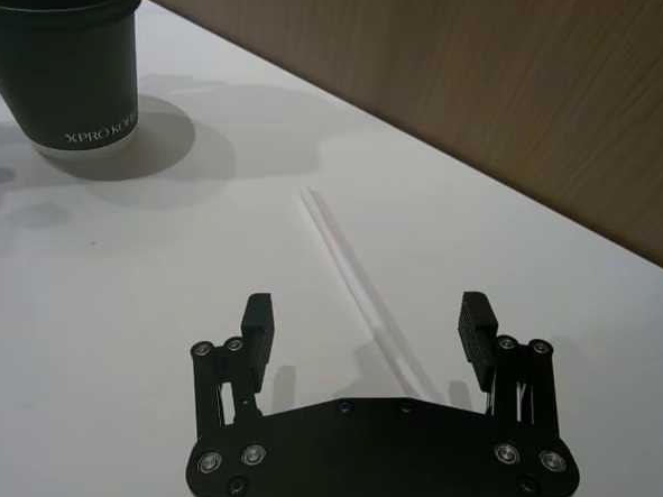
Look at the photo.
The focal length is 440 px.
Query: What's the range from the camera to the point at (205,61), in cm? Round it.
Result: Around 37 centimetres.
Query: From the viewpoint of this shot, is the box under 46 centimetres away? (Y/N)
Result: No box in view, so I can't say.
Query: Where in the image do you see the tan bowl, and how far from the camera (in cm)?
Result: I can't see the tan bowl here.
Query: The point at (588,266) is how far from the point at (166,470), in cm? Round it.
Result: Around 27 centimetres.
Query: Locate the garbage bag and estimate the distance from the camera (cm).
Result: No garbage bag in view, so I can't say.
Query: Where in the image do you see a straw, and how far from the camera (in cm)?
Result: (339,259), 26 centimetres
